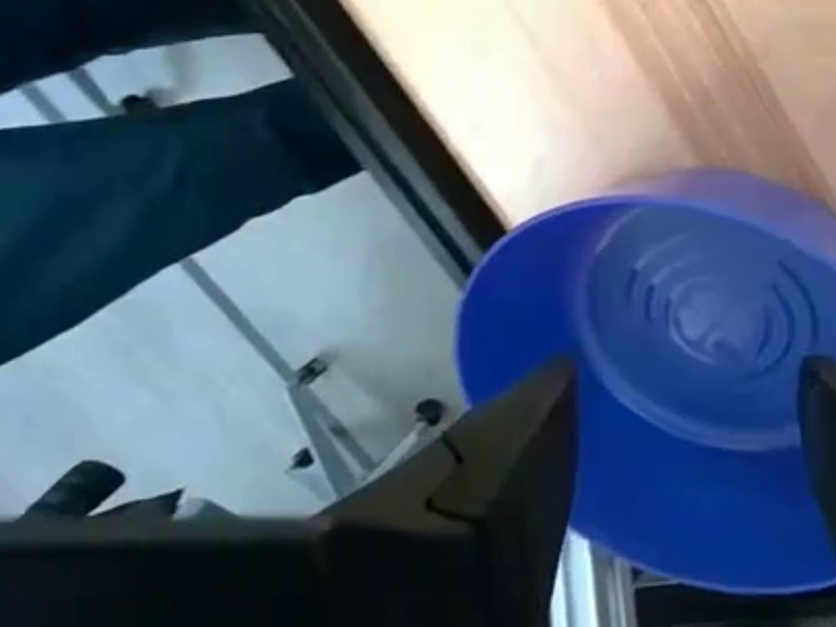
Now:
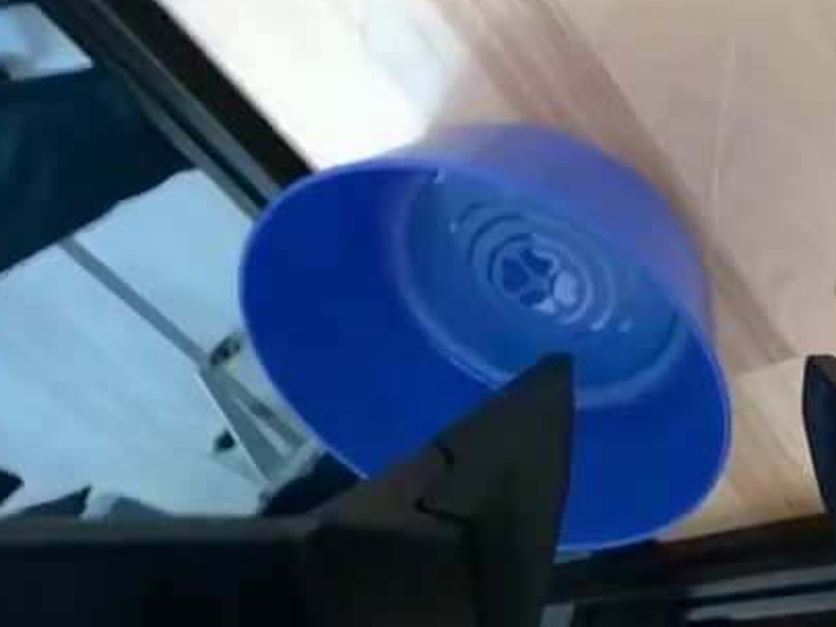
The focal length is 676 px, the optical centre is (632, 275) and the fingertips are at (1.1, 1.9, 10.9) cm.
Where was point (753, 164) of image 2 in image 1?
out of view
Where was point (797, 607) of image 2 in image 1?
out of view
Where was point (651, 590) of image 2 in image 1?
[756, 620]
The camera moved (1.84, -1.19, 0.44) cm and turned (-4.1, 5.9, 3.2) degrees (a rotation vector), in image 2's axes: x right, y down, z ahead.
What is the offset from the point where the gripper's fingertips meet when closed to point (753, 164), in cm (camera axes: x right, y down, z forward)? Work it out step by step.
Match in image 1: out of view, so can't triangulate
Depth by eye ≈ 15.2 cm
Right of the camera = (x − centre x) × depth ÷ focal length = (753 − 632) × 15.2 ÷ 676 = 2.7 cm
Down from the camera = (y − centre y) × depth ÷ focal length = (164 − 275) × 15.2 ÷ 676 = -2.5 cm
Offset = (right, down, depth) − fingertips = (2.7, -2.5, 15.2) − (1.1, 1.9, 10.9) = (1.6, -4.4, 4.3) cm
Between the fingers? no
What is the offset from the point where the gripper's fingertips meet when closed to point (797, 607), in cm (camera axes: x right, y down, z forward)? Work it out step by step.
Match in image 1: out of view, so can't triangulate
Depth by eye ≈ 21.6 cm
Right of the camera = (x − centre x) × depth ÷ focal length = (797 − 632) × 21.6 ÷ 676 = 5.3 cm
Down from the camera = (y − centre y) × depth ÷ focal length = (607 − 275) × 21.6 ÷ 676 = 10.6 cm
Offset = (right, down, depth) − fingertips = (5.3, 10.6, 21.6) − (1.1, 1.9, 10.9) = (4.2, 8.7, 10.7) cm
Between the fingers? no
